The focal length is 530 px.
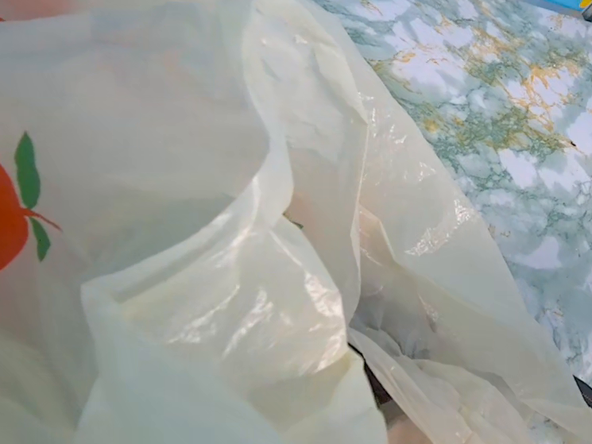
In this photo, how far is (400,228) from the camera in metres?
0.290

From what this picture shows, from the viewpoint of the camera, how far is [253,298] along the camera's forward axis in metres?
0.123

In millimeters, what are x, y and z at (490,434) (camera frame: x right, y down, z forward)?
(89, 94, 236)

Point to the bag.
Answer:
[121, 206]

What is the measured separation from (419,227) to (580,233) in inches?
11.14

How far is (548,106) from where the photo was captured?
54.5cm

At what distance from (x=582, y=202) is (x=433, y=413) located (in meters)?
0.371

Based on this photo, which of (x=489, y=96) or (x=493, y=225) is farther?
(x=489, y=96)

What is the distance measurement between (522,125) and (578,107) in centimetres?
12.1

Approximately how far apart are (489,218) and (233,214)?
0.362 m

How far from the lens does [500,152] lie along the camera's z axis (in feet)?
1.576

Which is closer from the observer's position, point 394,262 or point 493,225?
point 394,262

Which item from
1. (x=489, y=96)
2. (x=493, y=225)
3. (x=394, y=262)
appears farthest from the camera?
(x=489, y=96)

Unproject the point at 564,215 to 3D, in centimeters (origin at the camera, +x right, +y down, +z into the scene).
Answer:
(25.9, -0.7, 48.0)

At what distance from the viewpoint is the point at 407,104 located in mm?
456

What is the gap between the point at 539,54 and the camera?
580mm

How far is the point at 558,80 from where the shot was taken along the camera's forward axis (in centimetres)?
57.3

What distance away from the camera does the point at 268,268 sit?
0.124 m
